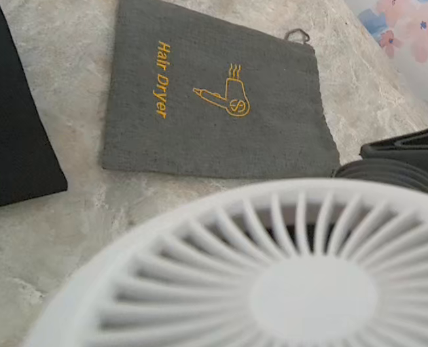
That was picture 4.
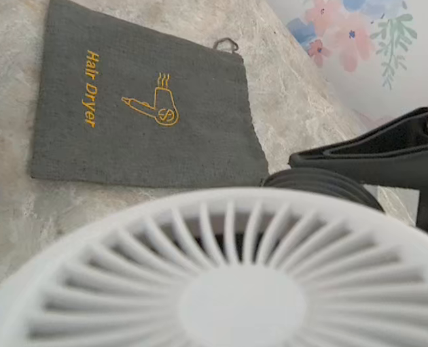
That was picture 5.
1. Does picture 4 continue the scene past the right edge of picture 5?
no
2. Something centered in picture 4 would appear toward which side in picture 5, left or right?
left
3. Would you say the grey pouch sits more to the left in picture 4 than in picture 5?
no
